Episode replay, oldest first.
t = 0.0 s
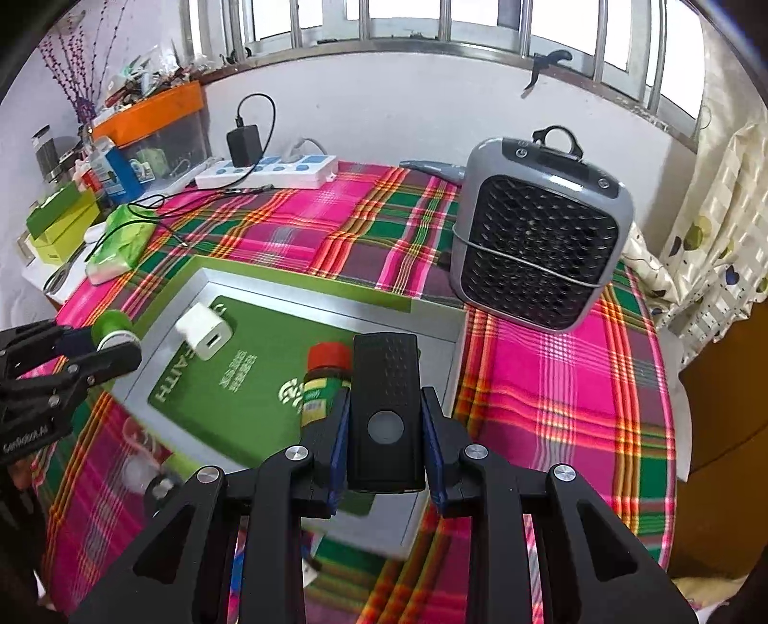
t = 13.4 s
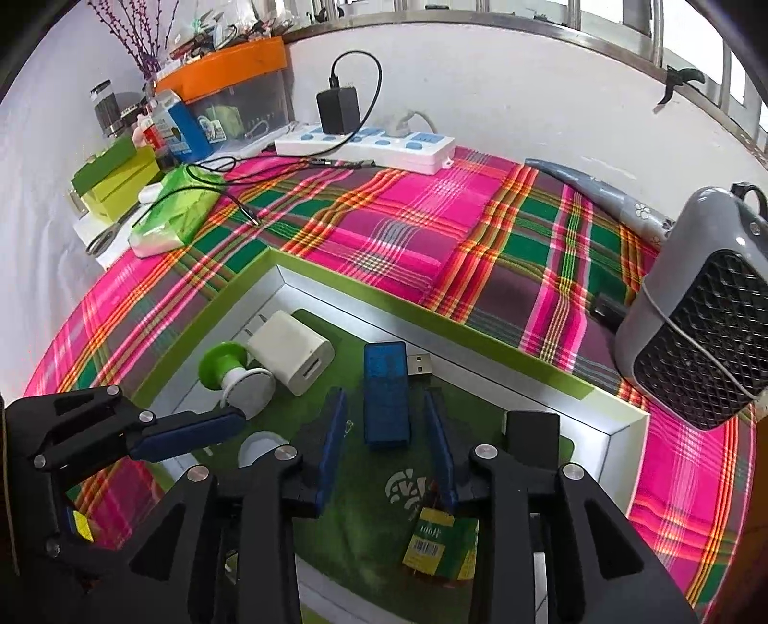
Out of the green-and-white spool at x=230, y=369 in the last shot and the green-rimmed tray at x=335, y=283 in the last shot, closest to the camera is the green-and-white spool.
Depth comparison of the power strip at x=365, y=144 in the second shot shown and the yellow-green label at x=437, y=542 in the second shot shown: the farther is the power strip.
